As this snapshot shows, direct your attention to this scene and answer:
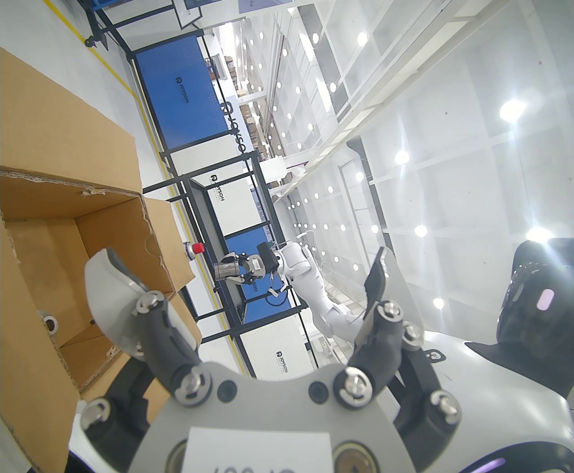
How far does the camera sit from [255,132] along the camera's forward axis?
19.087 ft

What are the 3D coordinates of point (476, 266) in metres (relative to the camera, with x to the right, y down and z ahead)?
(3.294, 0.427, 3.330)

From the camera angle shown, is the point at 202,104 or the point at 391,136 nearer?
the point at 202,104

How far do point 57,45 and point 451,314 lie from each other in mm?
6246

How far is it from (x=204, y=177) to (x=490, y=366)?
132.24 inches

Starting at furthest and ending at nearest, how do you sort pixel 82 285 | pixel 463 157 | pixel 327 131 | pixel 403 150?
pixel 327 131 > pixel 403 150 > pixel 463 157 > pixel 82 285

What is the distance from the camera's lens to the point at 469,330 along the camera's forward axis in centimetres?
355.1

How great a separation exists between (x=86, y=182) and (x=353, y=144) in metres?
5.703

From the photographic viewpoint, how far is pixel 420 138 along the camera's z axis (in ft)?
12.060

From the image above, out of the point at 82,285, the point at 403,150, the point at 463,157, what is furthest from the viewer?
the point at 403,150

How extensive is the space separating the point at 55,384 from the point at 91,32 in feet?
10.934

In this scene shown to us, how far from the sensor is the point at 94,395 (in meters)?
0.205

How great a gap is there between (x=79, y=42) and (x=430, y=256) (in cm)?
577.2

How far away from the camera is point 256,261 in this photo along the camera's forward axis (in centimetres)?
65.2

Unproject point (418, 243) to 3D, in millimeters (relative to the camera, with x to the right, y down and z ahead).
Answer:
(2937, 76, 4281)

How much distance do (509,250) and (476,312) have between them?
1219 mm

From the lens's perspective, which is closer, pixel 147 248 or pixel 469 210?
pixel 147 248

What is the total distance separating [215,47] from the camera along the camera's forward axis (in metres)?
3.307

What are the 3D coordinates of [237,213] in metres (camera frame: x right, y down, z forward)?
(-0.548, -0.401, 3.225)

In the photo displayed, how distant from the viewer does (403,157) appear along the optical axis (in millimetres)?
4115

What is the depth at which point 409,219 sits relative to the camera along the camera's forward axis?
4.345 m

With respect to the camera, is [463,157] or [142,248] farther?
[463,157]

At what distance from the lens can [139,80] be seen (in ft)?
9.644
